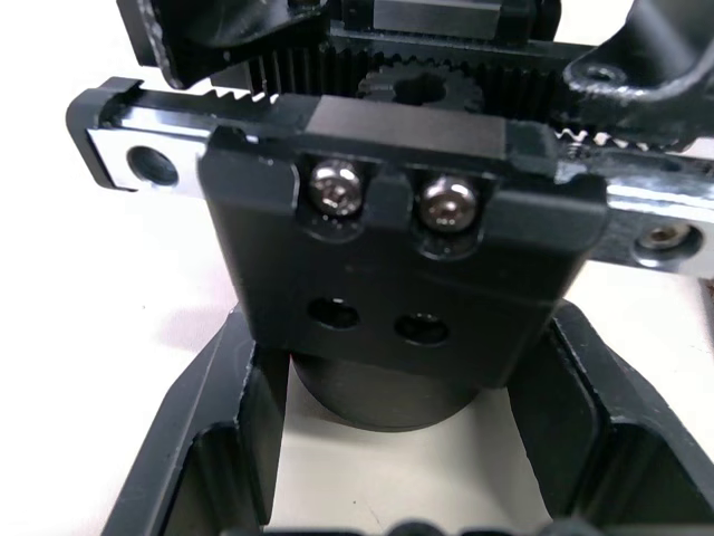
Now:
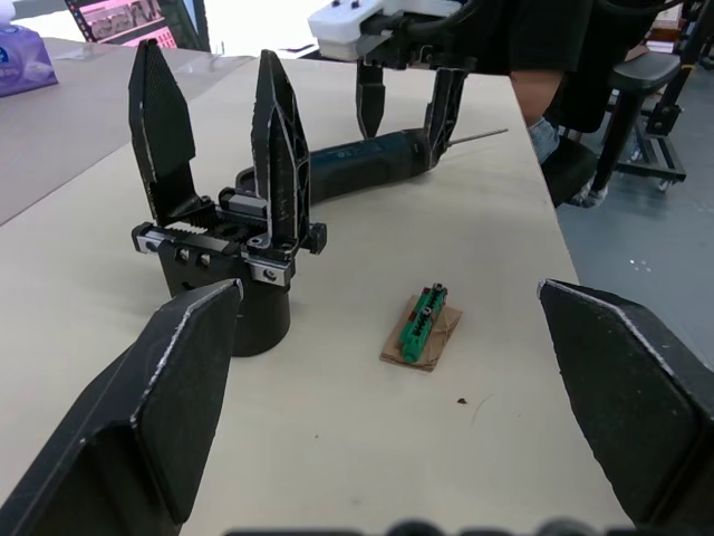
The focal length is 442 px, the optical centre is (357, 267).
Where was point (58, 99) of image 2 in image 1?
out of view
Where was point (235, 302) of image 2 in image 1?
on the gripper
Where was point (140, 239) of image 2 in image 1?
[103, 140]
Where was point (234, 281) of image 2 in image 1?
on the gripper
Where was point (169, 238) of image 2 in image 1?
[227, 122]
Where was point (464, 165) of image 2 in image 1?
out of view
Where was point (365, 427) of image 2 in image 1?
out of view
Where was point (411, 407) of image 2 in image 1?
out of view
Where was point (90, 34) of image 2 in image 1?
out of view
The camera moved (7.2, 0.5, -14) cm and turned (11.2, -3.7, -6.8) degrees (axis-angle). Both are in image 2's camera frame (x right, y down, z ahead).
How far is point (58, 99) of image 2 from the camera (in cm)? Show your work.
Same point in image 1: out of view, so can't triangulate
Estimated depth: about 50.8 cm
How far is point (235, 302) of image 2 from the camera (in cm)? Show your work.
Same point in image 1: it moves with the camera, so can't triangulate
Estimated depth: about 10.2 cm
